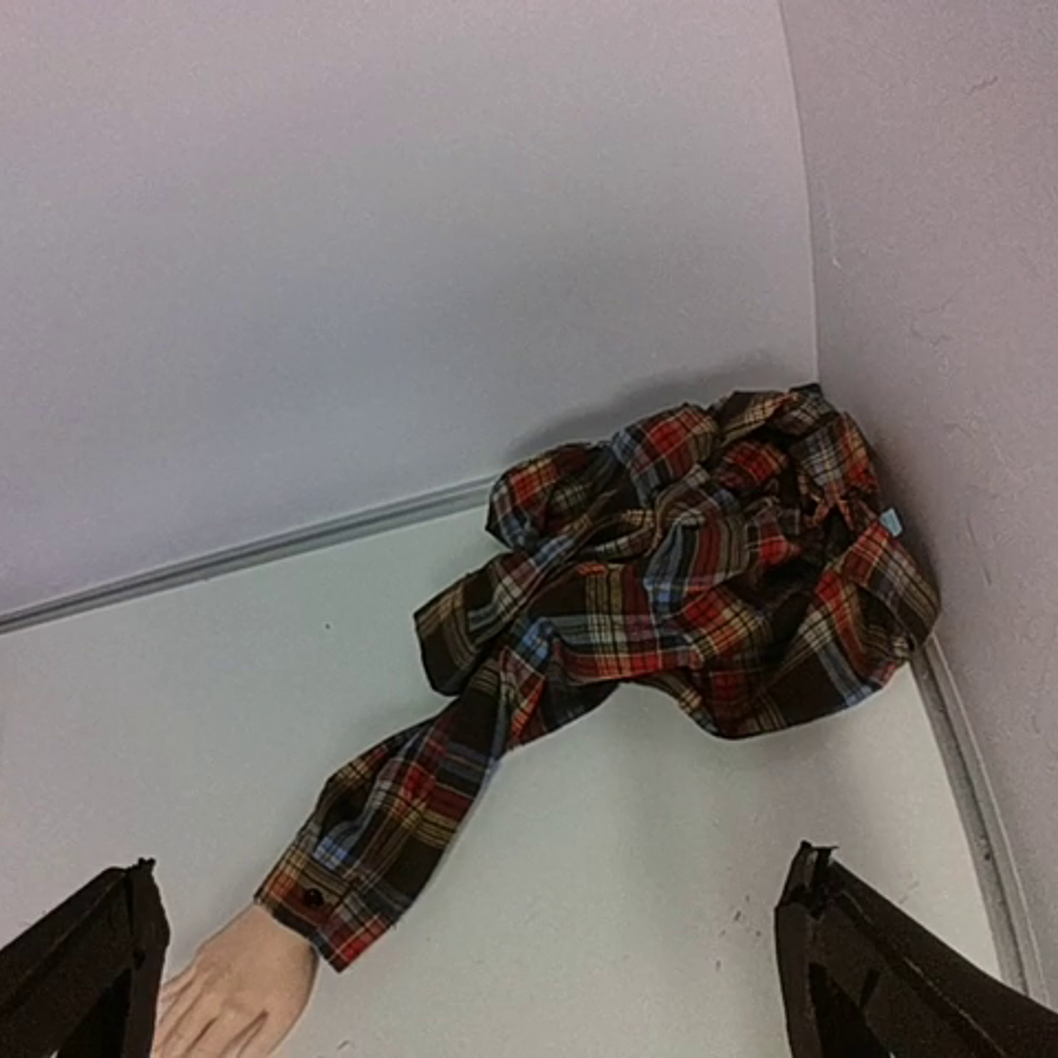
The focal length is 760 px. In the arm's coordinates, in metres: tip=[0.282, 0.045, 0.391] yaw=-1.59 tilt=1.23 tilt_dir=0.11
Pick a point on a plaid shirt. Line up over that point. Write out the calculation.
Plaid shirt: at (702, 556)
Spot straight below the gripper: (699, 1040)
Offset right in the picture ≈ 0.052 m
Offset up in the picture ≈ 0.278 m
Picture right, in the arm's axes = (cos(yaw), sin(yaw)) = (cos(-1.59), sin(-1.59)) = (-0.019, -1.000)
Picture up, in the arm's axes = (-sin(yaw), cos(yaw)) = (1.000, -0.019)
Move = offset right × picture right + offset up × picture up = 0.052 × (-0.019, -1.000) + 0.278 × (1.000, -0.019) = (0.277, -0.057) m
New position = tip + move = (0.282, 0.045) + (0.277, -0.057) = (0.559, -0.012) m
Distance to move = √(0.277² + (-0.057)²) = 0.283 m
Lined up before the move (within 0.02 m)? 0.283 ≥ 0.02, so no
